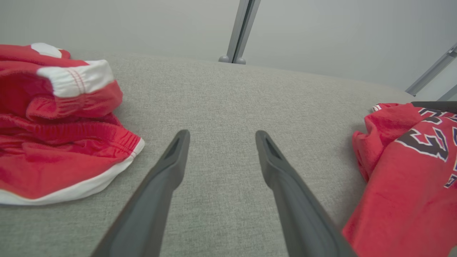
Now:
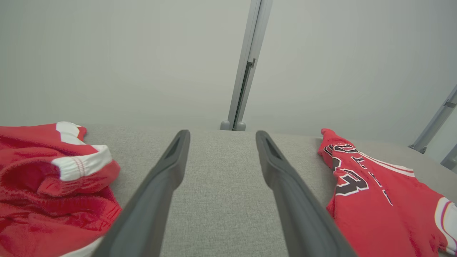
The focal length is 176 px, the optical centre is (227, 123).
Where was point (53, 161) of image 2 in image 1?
[39, 71]
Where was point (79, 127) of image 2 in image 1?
[60, 50]
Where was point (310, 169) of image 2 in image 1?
[322, 105]
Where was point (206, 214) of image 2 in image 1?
[223, 143]
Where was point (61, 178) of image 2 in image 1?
[55, 94]
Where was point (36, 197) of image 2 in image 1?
[27, 122]
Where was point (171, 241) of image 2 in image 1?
[192, 168]
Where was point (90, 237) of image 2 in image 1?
[104, 165]
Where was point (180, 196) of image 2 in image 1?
[193, 126]
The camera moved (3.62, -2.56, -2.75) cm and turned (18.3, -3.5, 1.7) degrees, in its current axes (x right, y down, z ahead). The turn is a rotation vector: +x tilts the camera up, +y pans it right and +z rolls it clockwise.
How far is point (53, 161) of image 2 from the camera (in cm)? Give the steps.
Match in image 1: (39, 71)
Lens distortion: too large to triangulate
Depth by eye ≈ 13.8 cm
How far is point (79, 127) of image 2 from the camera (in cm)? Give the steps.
Match in image 1: (60, 50)
Lens distortion: too large to triangulate
Depth by eye ≈ 33.5 cm
